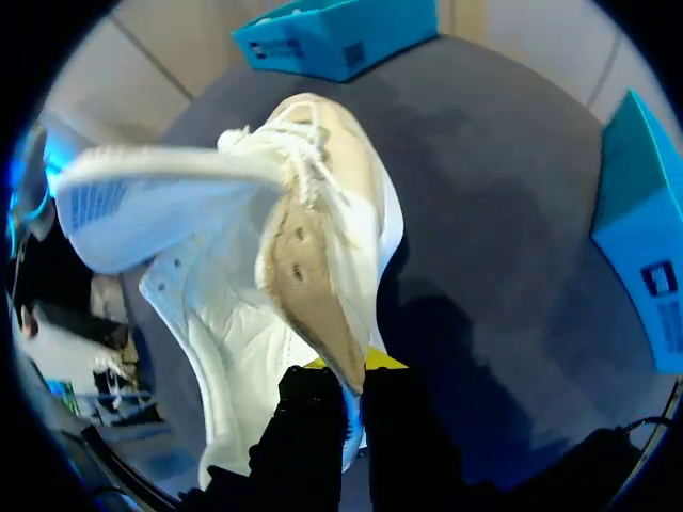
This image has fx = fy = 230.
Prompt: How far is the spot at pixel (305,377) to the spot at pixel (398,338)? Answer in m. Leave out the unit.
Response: 0.122

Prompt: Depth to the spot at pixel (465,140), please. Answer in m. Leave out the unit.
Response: 0.210

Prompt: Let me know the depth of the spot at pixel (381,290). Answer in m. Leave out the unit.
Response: 0.197

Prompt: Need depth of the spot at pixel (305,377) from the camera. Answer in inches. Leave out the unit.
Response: 3.1

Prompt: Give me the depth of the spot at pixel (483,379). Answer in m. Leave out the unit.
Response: 0.157

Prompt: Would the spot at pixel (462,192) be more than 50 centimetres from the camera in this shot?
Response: no

